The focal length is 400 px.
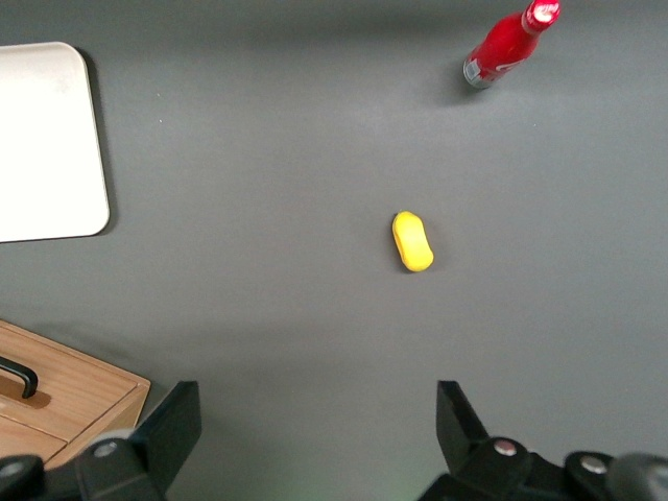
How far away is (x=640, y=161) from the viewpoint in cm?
56.5

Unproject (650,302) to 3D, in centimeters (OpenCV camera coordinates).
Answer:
(46.6, 7.6, 59.5)

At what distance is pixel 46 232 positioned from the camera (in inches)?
22.98

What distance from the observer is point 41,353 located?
1.859ft

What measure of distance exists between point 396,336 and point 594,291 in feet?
0.990

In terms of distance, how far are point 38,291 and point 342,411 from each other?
496mm

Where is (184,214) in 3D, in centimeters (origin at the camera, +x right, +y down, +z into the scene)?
(-22.4, -5.3, 58.2)

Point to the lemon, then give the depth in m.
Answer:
[413,241], 0.535 m

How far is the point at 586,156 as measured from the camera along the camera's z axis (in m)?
0.565

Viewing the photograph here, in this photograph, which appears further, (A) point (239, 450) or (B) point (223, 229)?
(A) point (239, 450)

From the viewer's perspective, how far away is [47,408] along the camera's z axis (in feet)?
1.563

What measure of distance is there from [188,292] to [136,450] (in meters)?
0.520

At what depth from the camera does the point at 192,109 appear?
0.560 meters

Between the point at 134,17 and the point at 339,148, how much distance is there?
332 mm

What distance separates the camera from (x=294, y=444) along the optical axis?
0.632 m

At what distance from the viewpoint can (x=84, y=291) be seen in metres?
0.598

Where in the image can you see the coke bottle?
(509, 46)

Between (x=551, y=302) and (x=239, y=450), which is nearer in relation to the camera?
(x=551, y=302)
